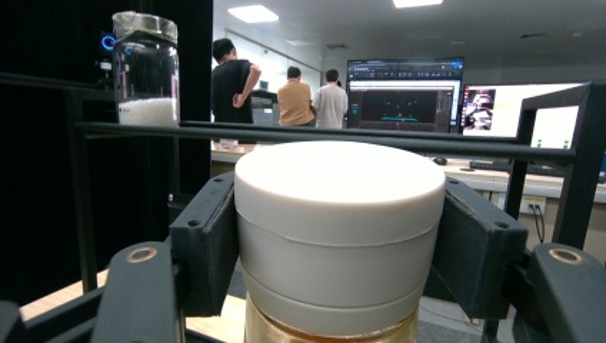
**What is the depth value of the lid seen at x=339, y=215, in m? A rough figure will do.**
0.06 m

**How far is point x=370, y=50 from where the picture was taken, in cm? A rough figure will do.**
511 cm

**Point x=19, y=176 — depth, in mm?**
1054 mm

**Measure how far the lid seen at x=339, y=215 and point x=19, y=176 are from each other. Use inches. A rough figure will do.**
55 in

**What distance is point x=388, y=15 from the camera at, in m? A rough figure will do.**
3.98 m

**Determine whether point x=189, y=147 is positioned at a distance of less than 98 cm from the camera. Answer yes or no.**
no

